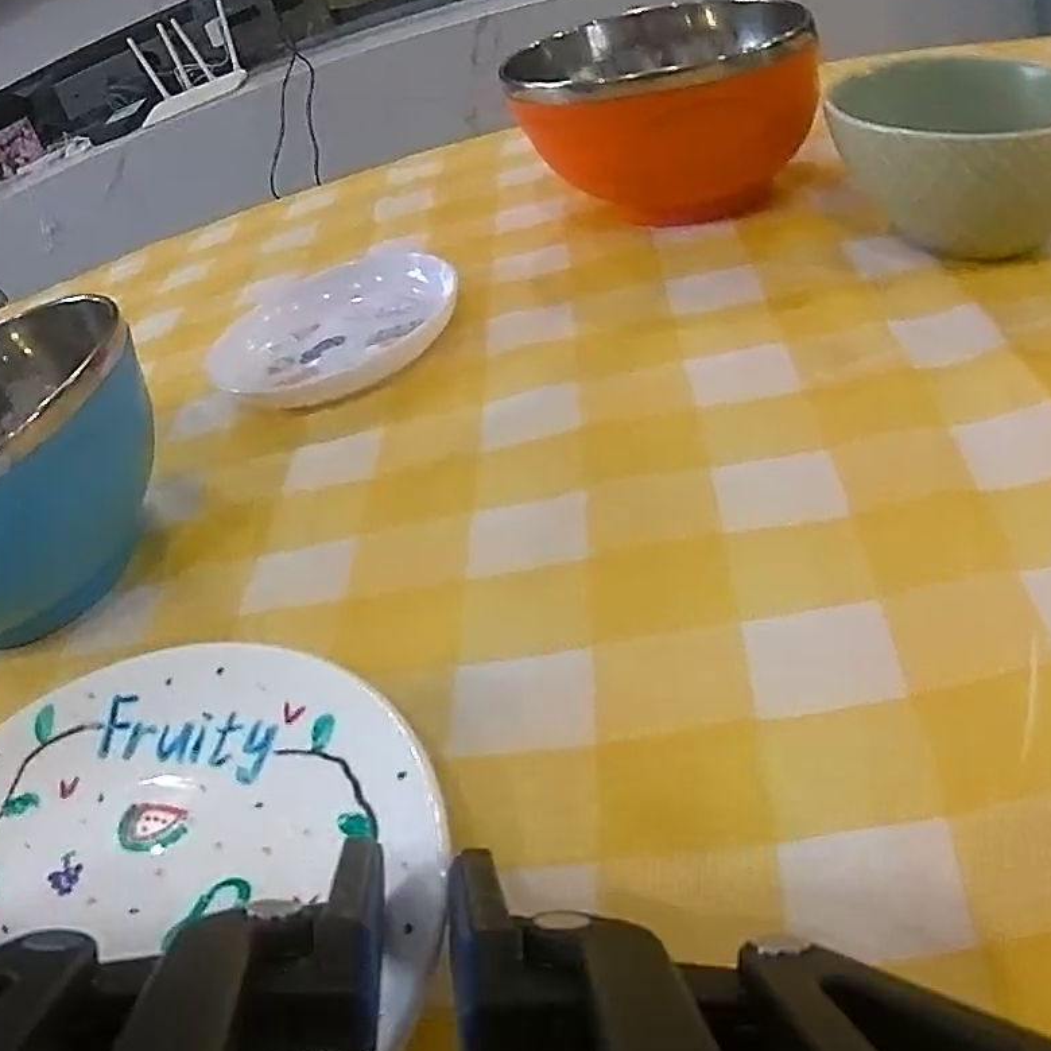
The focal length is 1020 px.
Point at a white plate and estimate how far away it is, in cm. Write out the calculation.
Pixel: (334, 333)
Edge pixels: (210, 377), (457, 287)
Apparent span = sqrt((457 - 210)^2 + (377 - 287)^2) = 263 px
True span: about 9.7 cm
Distance = focal length * true span / apparent span = 1020 * 9.7 / 263 = 37.6 cm
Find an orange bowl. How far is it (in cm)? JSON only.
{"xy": [671, 115], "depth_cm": 30.0}
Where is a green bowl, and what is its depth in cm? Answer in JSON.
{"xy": [977, 156], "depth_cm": 23.3}
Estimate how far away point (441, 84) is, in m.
1.47
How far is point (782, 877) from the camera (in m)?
0.16
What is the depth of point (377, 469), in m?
0.29
